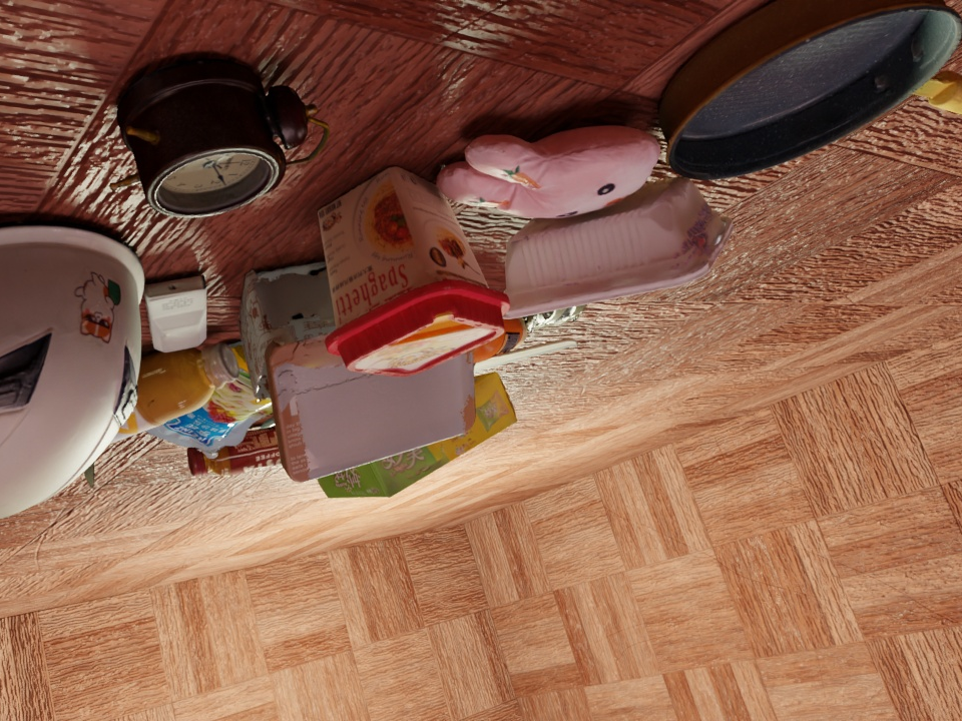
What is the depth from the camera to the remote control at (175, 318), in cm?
77.1
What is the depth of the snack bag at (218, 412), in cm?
97.1
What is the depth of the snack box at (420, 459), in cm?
111.4
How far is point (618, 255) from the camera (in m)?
0.712
